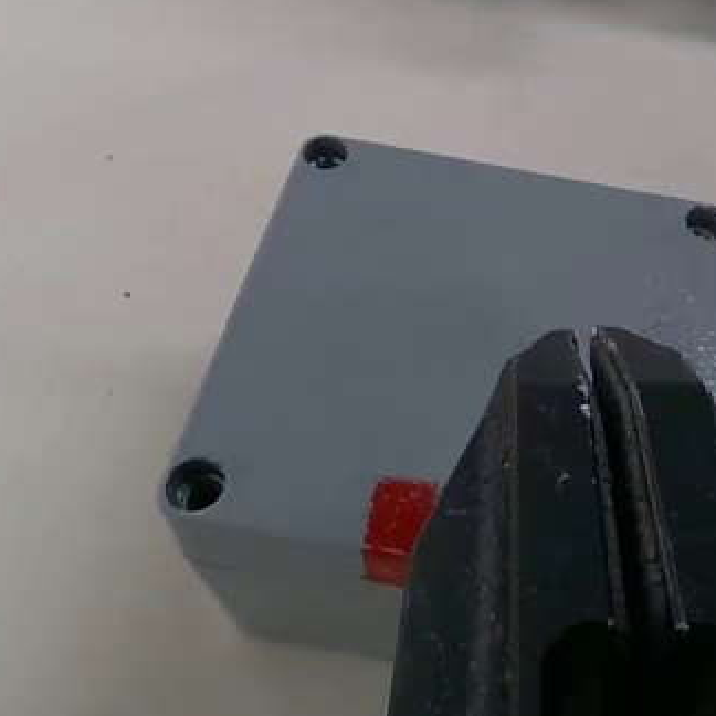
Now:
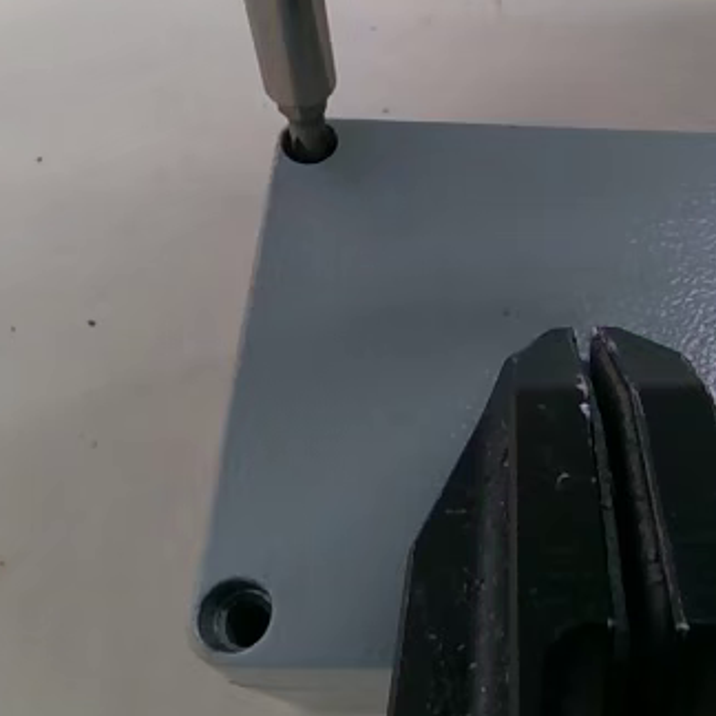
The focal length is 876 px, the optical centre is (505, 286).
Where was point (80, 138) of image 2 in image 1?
[148, 145]
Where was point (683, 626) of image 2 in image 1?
on the gripper
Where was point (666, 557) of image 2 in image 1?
on the gripper
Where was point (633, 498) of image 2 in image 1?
on the gripper
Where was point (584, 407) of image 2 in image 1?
on the gripper
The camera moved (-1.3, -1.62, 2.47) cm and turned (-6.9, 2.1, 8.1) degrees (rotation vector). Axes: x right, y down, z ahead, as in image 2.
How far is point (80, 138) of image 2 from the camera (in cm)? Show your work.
Match in image 1: (148, 145)
Lens distortion: small
Corrected for the turn = (148, 145) rotated by (6.9, -2.1, -8.1) degrees = (76, 88)
Disparity in y = 88 - 138 = -50 px
Pixels from centre = 88 - 286 = -198 px
Depth = (focal length * move down - pixels from centre * move ahead) / disparity = (876 * (-1.62) - (-198) * 2.47) / (-50) = (-1419.12 - (-489.06)) / (-50) = -930.06 / (-50) = 18.6 cm
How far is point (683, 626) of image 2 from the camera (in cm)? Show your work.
Match in image 1: it moves with the camera, so can't triangulate
Depth: about 5.8 cm
